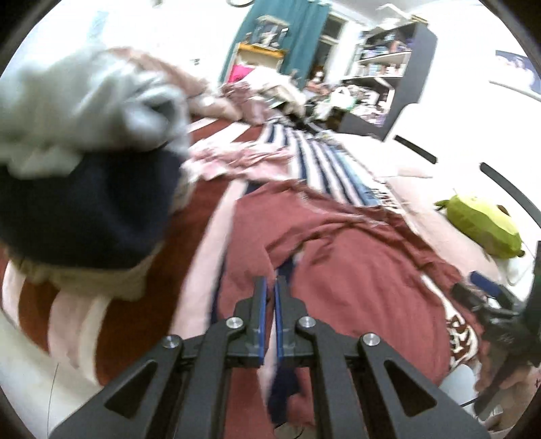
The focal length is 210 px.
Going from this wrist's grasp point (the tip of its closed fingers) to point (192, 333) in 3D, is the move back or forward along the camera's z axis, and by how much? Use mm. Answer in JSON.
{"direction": "forward", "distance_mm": 42}

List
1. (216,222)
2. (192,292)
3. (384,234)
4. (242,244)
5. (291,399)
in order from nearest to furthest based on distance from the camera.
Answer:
1. (291,399)
2. (192,292)
3. (242,244)
4. (216,222)
5. (384,234)

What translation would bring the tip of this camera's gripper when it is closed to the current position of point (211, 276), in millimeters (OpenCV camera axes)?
(-69, 21, 103)

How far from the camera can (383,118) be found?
53.81 inches

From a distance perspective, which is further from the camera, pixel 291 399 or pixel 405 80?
pixel 405 80

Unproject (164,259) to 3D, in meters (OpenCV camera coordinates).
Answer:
(-0.128, 0.038, 0.226)

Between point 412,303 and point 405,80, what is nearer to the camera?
point 412,303

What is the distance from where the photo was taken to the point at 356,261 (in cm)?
32.9

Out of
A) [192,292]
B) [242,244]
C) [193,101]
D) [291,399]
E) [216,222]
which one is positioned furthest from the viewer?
[193,101]

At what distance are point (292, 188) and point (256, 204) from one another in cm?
12.2

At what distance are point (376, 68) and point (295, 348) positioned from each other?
2.59 m

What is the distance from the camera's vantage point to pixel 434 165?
2.956 feet

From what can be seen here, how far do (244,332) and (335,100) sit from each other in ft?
7.20

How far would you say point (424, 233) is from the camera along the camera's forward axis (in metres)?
0.54

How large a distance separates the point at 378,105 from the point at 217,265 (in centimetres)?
232.8

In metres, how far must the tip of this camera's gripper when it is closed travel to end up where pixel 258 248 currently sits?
0.14

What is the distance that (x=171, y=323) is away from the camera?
6.74 inches

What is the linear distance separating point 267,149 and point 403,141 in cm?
129.9

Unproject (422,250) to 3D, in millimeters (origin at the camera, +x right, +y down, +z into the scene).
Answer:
(403, 57, 439)

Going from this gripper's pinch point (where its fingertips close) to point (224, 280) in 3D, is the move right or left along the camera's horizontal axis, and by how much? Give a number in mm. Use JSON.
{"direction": "left", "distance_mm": 53}

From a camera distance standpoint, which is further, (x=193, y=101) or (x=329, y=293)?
(x=193, y=101)

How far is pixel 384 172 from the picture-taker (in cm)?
90.5

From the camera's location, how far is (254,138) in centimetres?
81.1

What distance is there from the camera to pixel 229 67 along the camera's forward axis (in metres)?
2.13

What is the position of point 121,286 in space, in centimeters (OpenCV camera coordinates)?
(-14.1, 5.6, 15.4)

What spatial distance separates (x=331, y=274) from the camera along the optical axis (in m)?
0.28

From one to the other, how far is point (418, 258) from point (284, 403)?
1.400 feet
